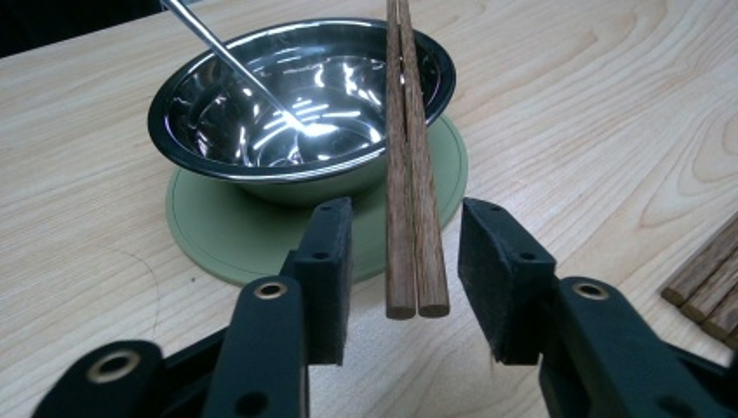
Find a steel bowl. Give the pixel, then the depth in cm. (305, 96), 30.3 cm
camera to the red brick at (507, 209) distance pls Not found
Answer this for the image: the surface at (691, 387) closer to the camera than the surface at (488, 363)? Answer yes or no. Yes
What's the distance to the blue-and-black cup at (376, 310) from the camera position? Can't see any blue-and-black cup
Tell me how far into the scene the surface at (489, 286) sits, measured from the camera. Approx. 8.5 cm
